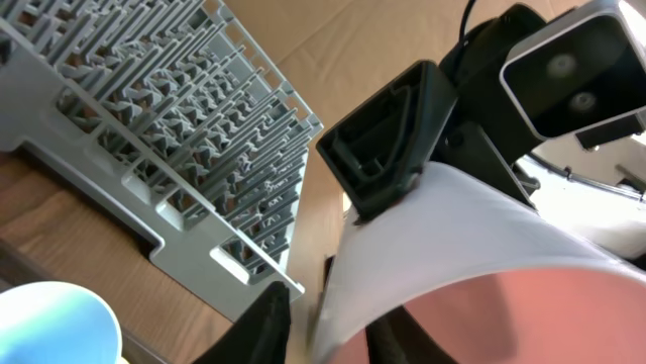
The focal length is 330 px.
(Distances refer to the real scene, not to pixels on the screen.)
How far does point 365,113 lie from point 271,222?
0.40 m

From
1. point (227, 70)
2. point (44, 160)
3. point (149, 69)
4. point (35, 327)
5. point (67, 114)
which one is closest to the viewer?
point (35, 327)

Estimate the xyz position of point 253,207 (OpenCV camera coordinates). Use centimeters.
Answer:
(-11.2, 3.9, 51.1)

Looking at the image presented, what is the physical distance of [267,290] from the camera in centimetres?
8.6

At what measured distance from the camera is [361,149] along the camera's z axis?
14.0 centimetres

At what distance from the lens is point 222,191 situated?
468 mm

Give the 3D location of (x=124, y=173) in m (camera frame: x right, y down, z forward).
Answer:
(-0.183, -0.009, 0.297)

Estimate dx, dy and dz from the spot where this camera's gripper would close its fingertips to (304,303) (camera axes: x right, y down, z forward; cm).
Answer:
(-3.4, 16.2, 43.6)

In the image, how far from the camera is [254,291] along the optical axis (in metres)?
0.37

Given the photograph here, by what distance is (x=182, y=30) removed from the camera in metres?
0.59

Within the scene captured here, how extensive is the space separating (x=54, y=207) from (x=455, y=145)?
0.34 m

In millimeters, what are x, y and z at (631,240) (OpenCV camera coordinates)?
(293, 55, 311)

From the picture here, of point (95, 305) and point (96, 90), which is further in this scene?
point (96, 90)

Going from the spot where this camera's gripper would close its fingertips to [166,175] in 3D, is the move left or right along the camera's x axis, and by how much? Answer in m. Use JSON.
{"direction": "left", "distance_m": 0.144}

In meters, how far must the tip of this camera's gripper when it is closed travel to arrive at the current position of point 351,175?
0.04

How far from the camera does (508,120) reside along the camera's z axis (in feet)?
0.50

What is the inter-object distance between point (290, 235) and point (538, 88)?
1.277ft

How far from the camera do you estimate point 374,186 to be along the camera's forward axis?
0.325 ft

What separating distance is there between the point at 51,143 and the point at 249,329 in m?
0.31

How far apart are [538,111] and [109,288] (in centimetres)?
35.5

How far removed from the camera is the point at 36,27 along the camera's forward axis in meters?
0.33

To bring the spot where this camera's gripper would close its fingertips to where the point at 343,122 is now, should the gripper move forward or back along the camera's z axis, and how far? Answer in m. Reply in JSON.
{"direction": "forward", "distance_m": 0.050}

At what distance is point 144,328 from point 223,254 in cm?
9.7

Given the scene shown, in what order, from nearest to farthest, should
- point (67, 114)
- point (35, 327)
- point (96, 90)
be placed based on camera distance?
point (35, 327) → point (67, 114) → point (96, 90)

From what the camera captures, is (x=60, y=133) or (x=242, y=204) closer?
(x=60, y=133)

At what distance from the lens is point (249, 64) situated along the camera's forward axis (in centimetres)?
69.3

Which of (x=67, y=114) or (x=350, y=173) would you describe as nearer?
(x=350, y=173)
